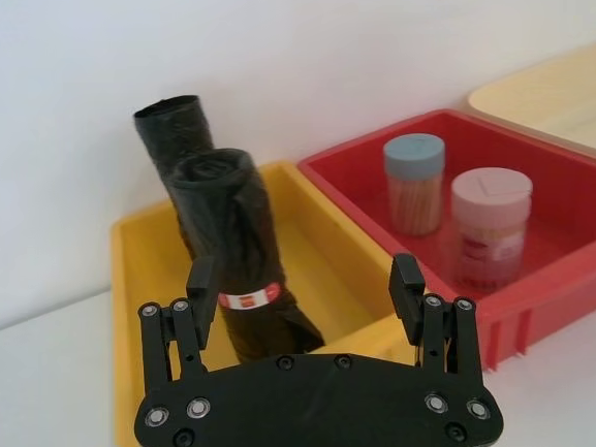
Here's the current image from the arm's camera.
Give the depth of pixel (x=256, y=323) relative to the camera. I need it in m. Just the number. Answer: 0.226
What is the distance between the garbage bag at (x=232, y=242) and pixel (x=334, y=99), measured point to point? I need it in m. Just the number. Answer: 0.248
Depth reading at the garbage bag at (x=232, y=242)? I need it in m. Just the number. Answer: 0.193
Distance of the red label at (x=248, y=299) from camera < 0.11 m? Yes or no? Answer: No
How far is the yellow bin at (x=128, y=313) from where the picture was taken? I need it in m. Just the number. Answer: 0.270
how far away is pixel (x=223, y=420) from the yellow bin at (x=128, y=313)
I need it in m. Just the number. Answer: 0.193
